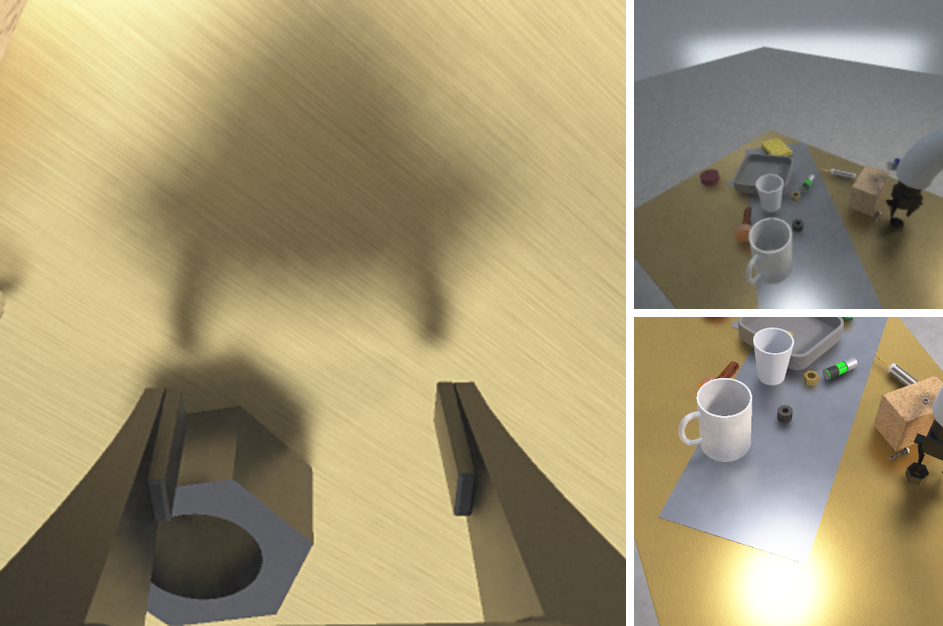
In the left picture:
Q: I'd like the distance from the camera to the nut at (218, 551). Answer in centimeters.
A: About 14.0 centimeters.
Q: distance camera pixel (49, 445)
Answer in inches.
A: About 5.3 inches.
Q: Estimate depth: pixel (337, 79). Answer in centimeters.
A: About 10.2 centimeters.
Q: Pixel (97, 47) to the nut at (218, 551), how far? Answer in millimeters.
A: About 87 millimeters.
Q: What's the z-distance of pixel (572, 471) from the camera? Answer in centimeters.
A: About 14.0 centimeters.
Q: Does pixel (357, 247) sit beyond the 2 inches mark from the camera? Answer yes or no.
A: Yes.
